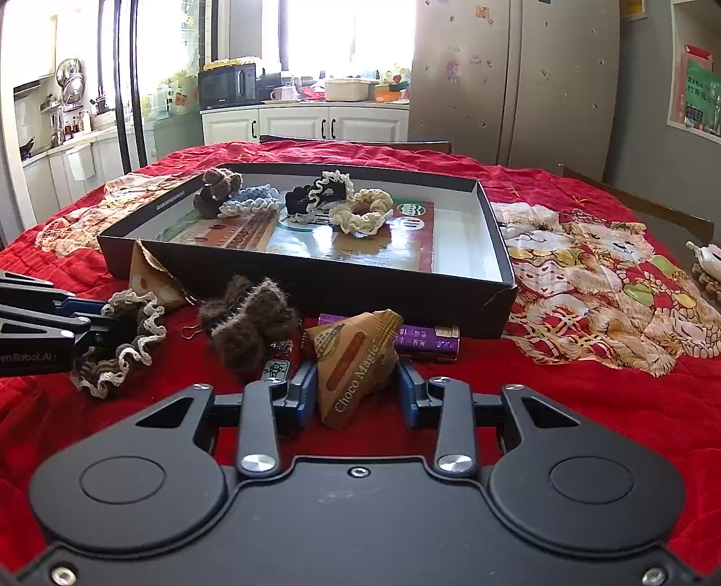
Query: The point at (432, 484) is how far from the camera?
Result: 5.1 centimeters
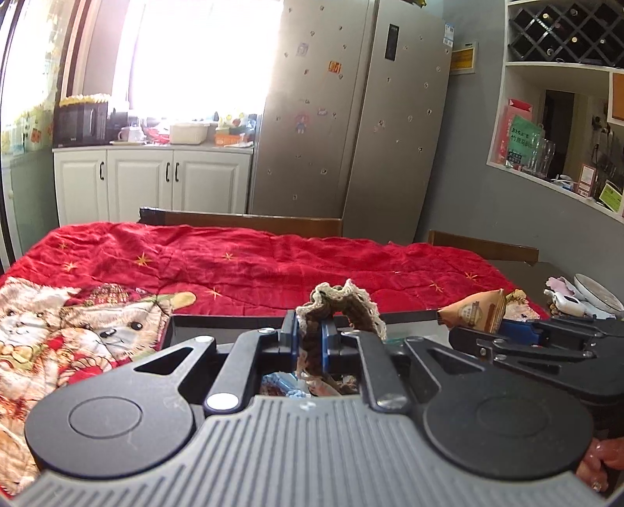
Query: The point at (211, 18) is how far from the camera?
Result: 150.8 centimeters
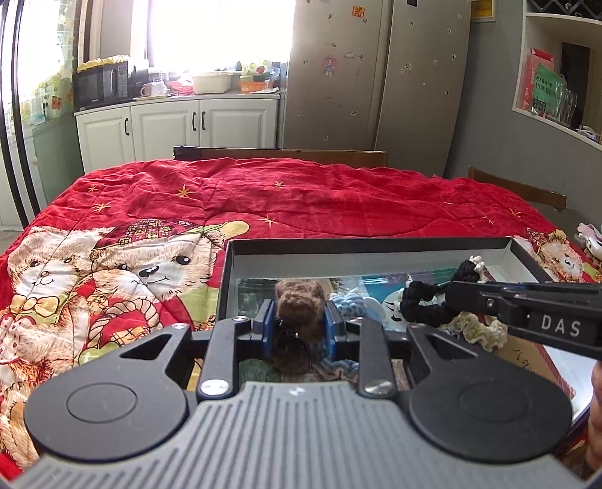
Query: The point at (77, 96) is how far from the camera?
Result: 123.1 centimeters
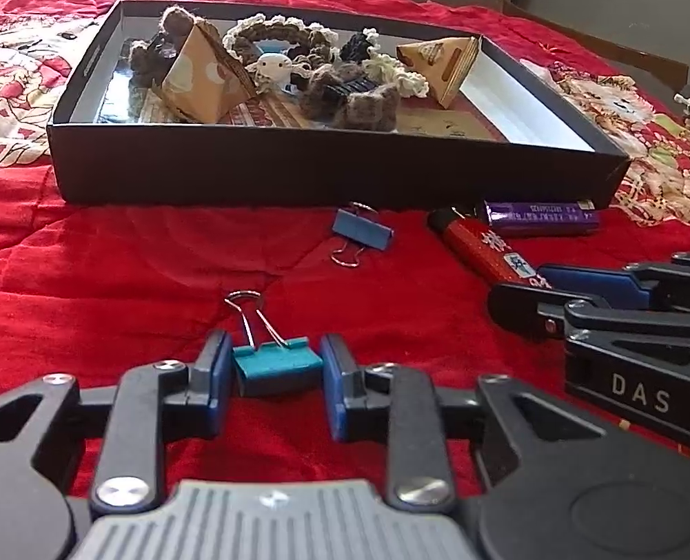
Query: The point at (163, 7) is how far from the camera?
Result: 33.9 centimeters
